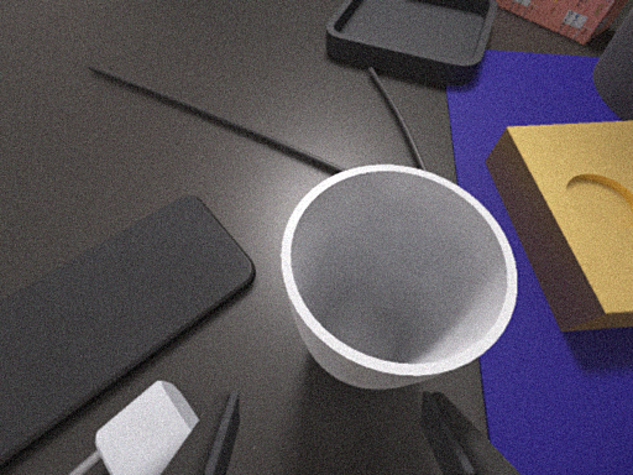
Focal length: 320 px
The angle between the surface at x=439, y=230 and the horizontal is 89°.
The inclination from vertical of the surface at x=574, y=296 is 0°.
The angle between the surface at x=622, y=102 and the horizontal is 84°.
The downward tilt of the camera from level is 60°.
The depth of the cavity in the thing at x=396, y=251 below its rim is 8.8 cm.
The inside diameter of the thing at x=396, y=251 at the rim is 5.5 cm.
